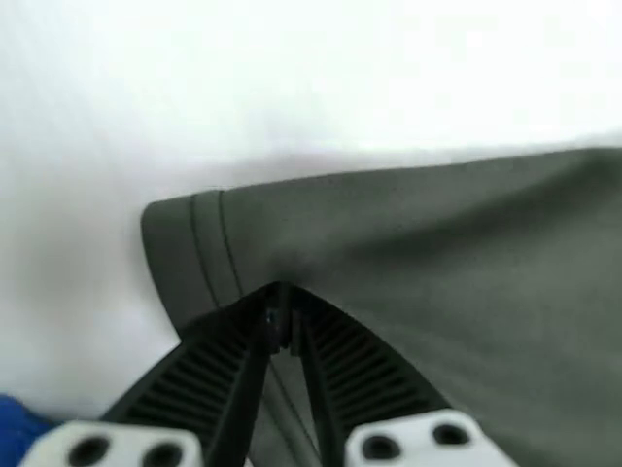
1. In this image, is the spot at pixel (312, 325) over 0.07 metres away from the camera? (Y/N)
Y.
